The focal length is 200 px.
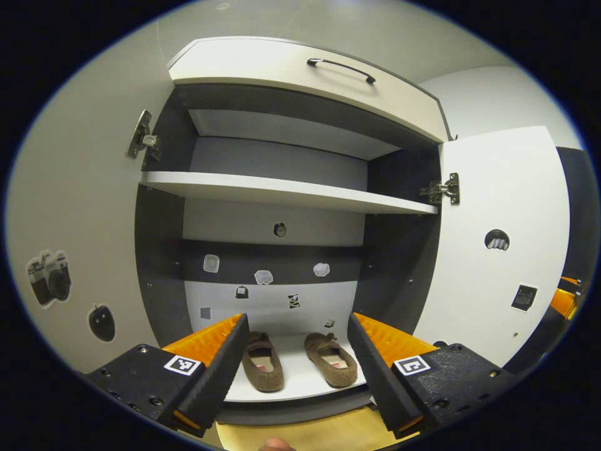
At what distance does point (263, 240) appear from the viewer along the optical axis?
0.489 metres

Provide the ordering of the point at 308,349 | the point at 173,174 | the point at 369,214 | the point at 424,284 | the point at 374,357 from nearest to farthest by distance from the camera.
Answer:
the point at 374,357 → the point at 173,174 → the point at 424,284 → the point at 308,349 → the point at 369,214

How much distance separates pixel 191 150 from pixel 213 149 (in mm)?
67

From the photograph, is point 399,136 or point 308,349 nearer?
point 399,136

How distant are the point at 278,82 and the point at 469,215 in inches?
14.83

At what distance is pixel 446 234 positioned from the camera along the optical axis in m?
0.301

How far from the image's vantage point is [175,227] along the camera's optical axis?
0.358 meters

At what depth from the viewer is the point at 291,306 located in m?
0.513

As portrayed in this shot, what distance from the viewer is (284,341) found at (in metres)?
0.480

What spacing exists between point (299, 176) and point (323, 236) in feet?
0.634

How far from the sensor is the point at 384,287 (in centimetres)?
45.9

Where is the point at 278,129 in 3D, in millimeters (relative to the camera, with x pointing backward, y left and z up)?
(-392, 47, 238)

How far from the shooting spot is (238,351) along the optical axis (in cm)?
10.6

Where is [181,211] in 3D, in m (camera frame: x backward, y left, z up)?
(-0.391, 0.267, 0.037)

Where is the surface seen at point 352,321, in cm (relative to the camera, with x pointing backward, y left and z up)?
(-13.4, -4.0, -8.4)

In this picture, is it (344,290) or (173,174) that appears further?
(344,290)

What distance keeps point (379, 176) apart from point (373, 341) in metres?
0.514

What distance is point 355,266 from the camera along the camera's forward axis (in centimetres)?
56.2

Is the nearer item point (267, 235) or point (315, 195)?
point (315, 195)

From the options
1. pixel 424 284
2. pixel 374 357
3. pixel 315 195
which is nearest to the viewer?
pixel 374 357

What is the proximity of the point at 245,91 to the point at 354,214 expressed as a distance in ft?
1.468

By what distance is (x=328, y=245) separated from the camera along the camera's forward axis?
1.762 ft

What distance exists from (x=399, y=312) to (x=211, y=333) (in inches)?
17.05
